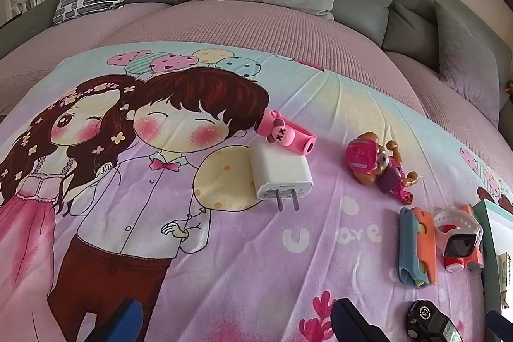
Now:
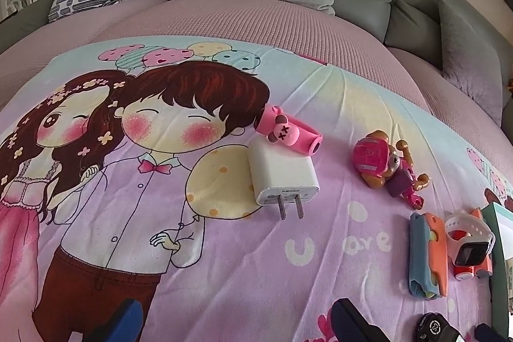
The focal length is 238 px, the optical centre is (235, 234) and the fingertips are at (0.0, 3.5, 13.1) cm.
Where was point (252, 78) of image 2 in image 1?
[253, 84]
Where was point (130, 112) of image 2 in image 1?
[141, 115]
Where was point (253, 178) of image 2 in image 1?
[253, 175]
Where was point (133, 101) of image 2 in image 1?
[143, 104]
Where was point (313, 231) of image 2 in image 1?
[308, 222]
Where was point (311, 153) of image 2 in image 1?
[305, 153]
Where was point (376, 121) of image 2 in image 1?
[369, 123]
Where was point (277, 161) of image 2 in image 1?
[275, 160]
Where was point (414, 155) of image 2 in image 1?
[406, 155]
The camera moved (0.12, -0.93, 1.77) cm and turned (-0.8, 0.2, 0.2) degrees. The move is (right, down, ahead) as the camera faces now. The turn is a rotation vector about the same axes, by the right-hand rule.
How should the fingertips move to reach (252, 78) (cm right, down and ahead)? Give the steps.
Match in image 1: (253, 84)
Lens distortion: too large to triangulate
Estimated depth ≈ 21.1 cm
Right of the camera ≈ 1.8 cm
Down from the camera ≈ -16.4 cm
Offset = (right, down, depth) - fingertips = (1.8, -16.4, 21.1) - (0.0, 3.5, 13.1) = (1.8, -19.9, 8.0) cm
Would the fingertips close on that exact spot? no
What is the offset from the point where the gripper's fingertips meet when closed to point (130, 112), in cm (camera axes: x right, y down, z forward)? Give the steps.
Match in image 1: (141, 115)
Lens distortion: too large to triangulate
Estimated depth ≈ 17.7 cm
Right of the camera ≈ -9.3 cm
Down from the camera ≈ -10.9 cm
Offset = (right, down, depth) - fingertips = (-9.3, -10.9, 17.7) - (0.0, 3.5, 13.1) = (-9.3, -14.4, 4.6) cm
Would the fingertips close on that exact spot? no
